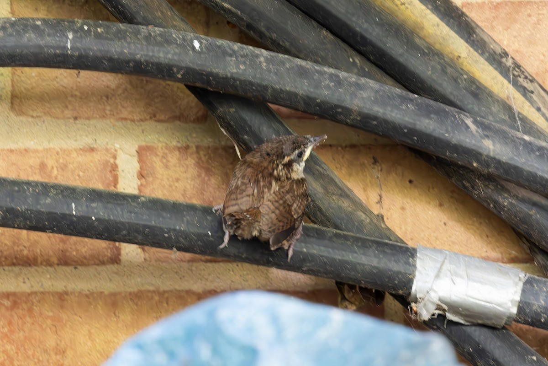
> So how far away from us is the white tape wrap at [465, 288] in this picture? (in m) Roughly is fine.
Close to 0.60 m.
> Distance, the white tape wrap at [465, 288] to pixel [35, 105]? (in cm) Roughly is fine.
roughly 38 cm
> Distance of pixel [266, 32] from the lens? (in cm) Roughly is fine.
63 cm from the camera.
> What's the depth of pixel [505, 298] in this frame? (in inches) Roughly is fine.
That's 24 in.
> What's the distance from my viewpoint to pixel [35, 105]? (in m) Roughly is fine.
The camera is 0.67 m from pixel [35, 105].
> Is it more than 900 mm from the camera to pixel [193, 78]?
No
